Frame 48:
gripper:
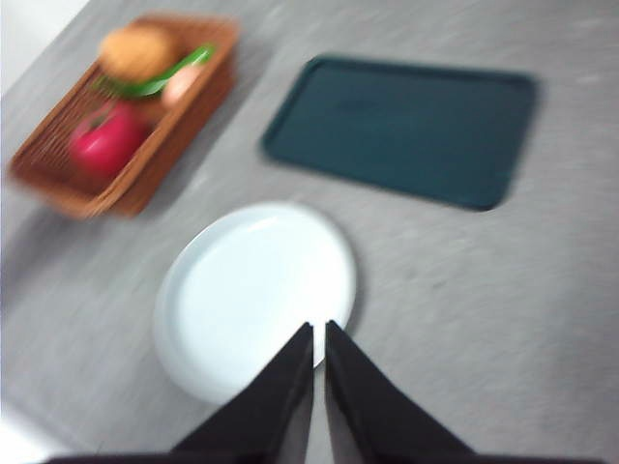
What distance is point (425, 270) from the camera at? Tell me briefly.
It's about 37.4 cm away.

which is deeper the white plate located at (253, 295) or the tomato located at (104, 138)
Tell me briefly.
My answer is the tomato.

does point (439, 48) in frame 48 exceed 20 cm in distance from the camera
Yes

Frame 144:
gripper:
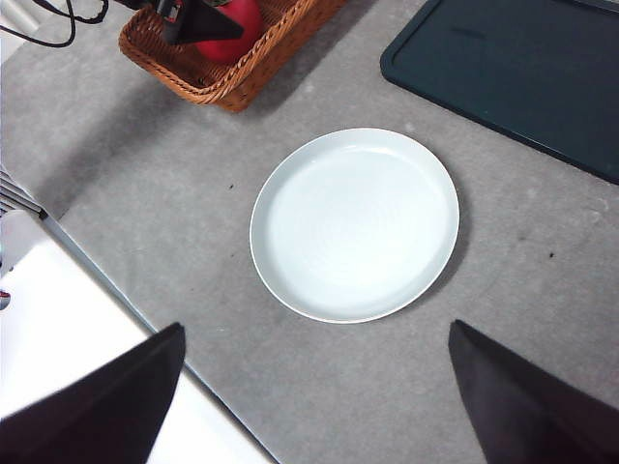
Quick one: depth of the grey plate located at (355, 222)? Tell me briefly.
About 39.3 cm.

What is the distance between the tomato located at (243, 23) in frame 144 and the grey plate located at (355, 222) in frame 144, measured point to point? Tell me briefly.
Best guess: 25.3 cm.

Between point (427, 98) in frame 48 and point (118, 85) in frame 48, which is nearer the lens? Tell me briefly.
Point (427, 98) in frame 48 is nearer.

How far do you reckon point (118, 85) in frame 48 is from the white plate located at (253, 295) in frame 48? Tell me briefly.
About 34.8 cm, straight-line.

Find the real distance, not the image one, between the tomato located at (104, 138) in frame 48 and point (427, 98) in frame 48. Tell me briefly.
approx 35.5 cm

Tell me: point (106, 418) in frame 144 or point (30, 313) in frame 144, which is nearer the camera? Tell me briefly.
Point (106, 418) in frame 144 is closer.

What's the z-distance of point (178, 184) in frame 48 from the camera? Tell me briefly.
51.1 cm.

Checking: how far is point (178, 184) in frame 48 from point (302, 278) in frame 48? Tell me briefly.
About 21.0 cm apart.

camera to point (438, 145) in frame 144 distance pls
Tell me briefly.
That's 40.3 cm.

